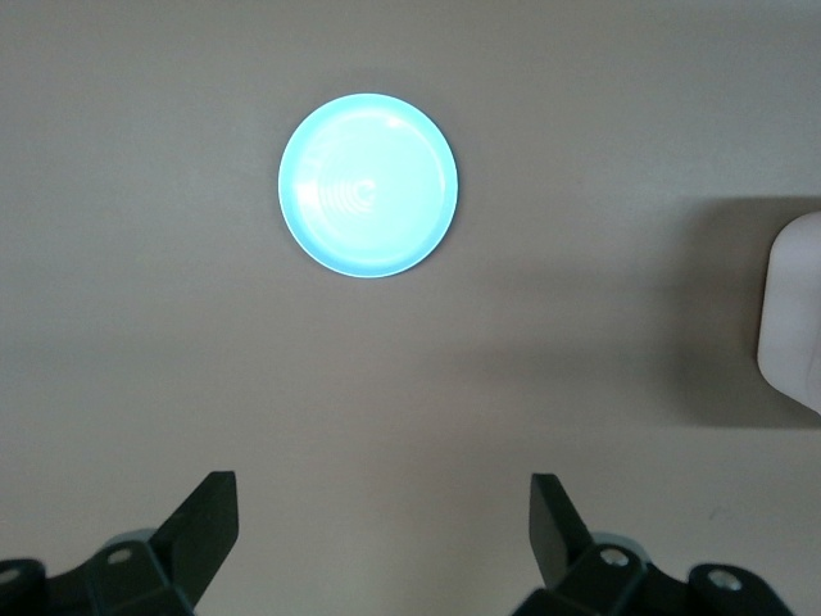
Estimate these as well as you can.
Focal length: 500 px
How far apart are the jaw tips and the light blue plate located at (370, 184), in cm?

approx 41.1 centimeters

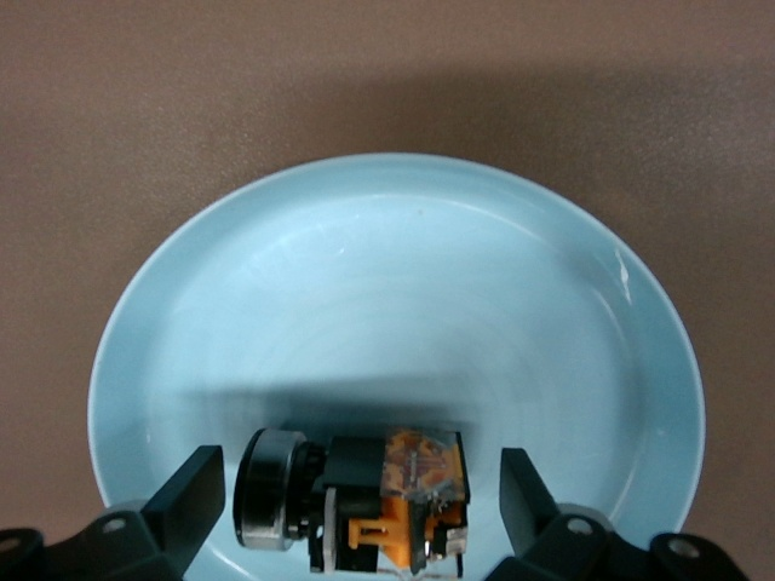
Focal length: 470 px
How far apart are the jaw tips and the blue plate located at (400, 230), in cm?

approx 8.7 centimeters

